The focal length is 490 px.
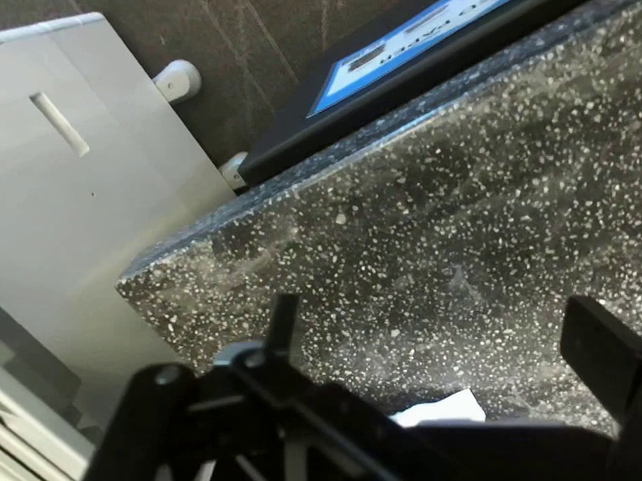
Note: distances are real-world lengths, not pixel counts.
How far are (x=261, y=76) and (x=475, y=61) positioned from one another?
76.2 cm

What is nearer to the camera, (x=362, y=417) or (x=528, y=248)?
(x=362, y=417)

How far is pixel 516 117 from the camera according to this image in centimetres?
19.6

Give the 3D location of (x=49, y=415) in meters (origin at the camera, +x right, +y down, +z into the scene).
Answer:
(-0.124, 0.080, 0.229)

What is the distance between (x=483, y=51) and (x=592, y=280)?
0.645ft

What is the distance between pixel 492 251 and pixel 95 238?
2.081ft

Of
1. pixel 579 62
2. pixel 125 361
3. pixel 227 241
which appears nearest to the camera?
pixel 579 62

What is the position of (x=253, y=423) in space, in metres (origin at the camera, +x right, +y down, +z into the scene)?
(-0.016, 0.043, 0.114)

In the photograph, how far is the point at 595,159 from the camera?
0.658ft

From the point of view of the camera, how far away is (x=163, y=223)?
0.866 m

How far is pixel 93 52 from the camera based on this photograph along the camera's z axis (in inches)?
36.01

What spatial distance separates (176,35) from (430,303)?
0.966 meters

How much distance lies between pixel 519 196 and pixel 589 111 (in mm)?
43

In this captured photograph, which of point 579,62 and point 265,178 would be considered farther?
point 265,178

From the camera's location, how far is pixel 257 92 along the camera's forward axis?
1.065 metres

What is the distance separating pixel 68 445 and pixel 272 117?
0.935 m

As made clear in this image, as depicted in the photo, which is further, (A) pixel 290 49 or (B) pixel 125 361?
(A) pixel 290 49

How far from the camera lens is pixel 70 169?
2.411ft

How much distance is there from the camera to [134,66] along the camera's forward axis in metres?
1.011

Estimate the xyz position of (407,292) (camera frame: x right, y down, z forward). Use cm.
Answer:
(4.4, 2.6, 24.5)

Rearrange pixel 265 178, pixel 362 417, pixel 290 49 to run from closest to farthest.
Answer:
pixel 362 417, pixel 265 178, pixel 290 49

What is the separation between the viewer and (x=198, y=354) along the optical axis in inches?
11.20

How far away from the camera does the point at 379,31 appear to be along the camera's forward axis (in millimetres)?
639
